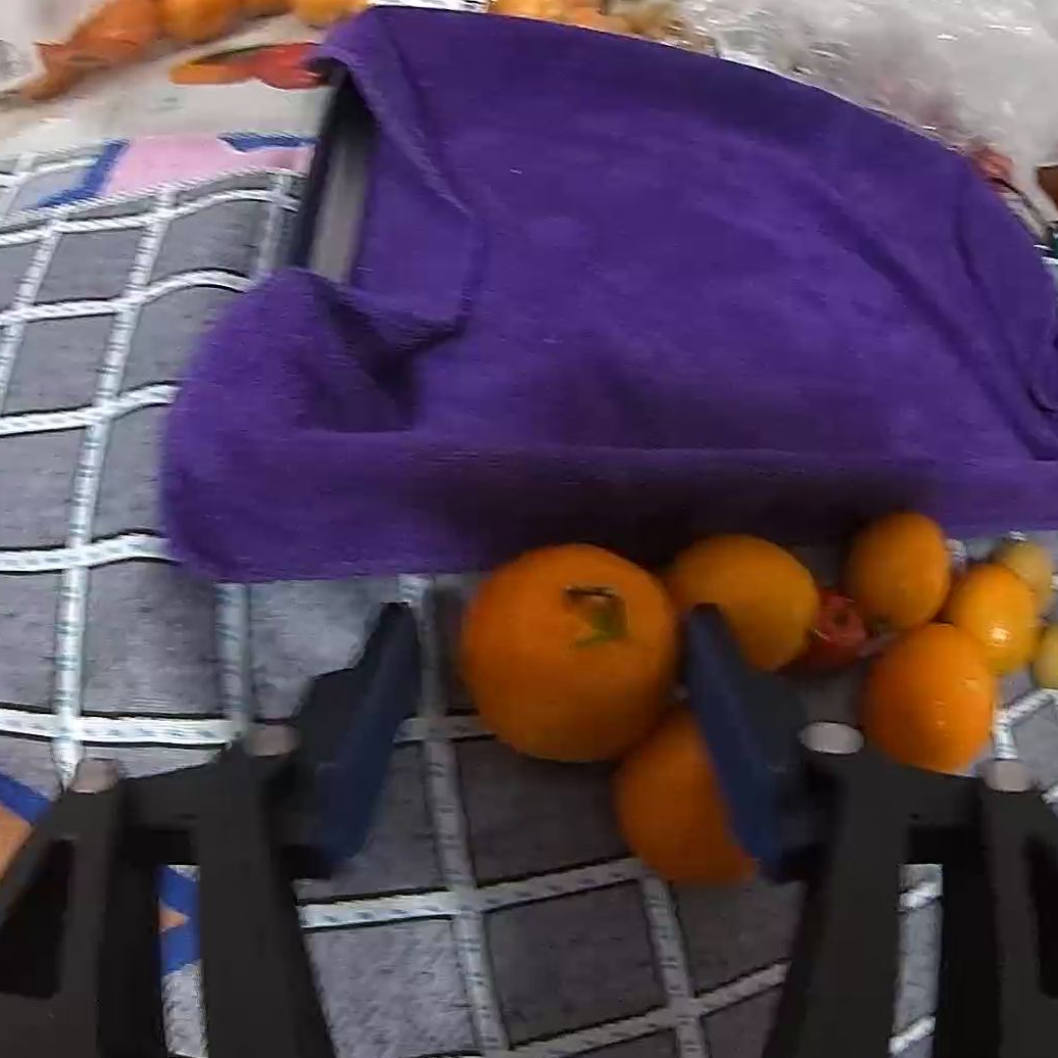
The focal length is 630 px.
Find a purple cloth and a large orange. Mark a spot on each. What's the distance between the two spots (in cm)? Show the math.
Purple cloth: pixel (653, 295), depth ~ 18.6 cm
Large orange: pixel (568, 655), depth ~ 10.1 cm
Difference across the image ~ 8.7 cm
Depth difference = 18.6 - 10.1 = 8.5 cm
Distance = sqrt(difference across the image**2 + depth difference**2) = sqrt(8.7**2 + 8.5**2) = 12.2 cm
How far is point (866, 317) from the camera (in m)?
0.212
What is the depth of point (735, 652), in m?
0.098
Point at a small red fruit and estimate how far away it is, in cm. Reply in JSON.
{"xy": [840, 641], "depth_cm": 13.2}
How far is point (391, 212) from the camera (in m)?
0.173
